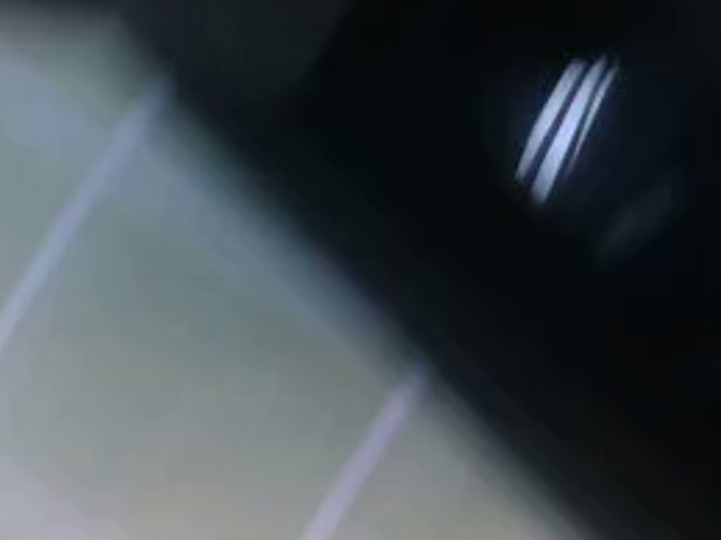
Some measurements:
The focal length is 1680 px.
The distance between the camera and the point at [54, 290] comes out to 0.22 m.
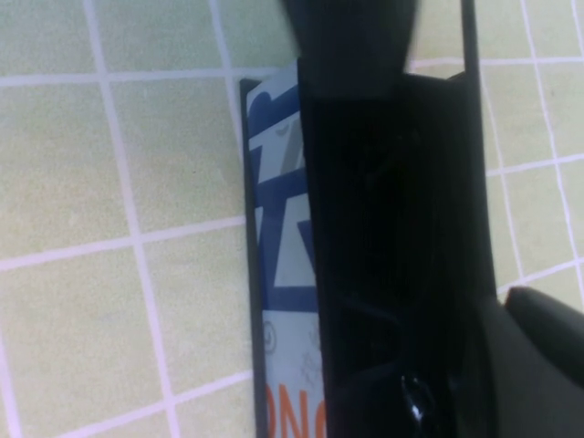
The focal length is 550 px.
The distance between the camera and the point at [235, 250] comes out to 0.18 m.
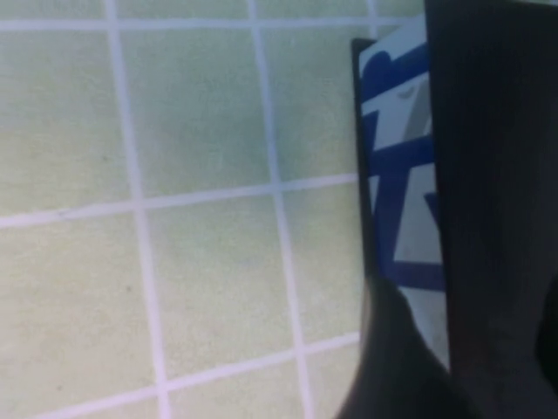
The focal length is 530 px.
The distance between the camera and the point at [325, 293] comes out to 0.16 m.
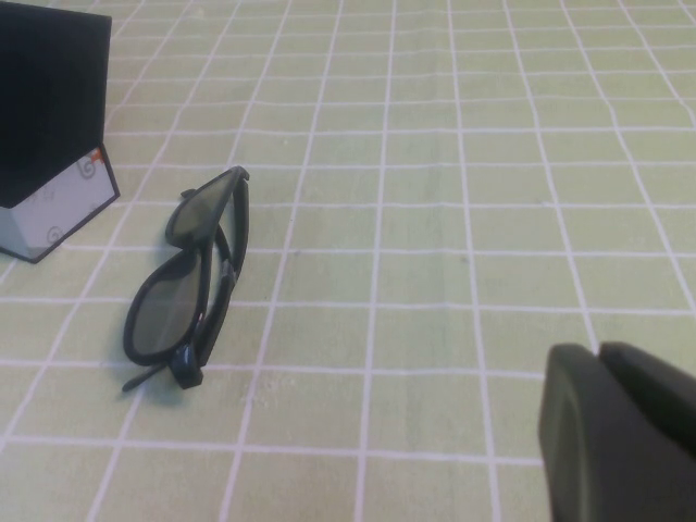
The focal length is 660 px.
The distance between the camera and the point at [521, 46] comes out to 0.49 m.
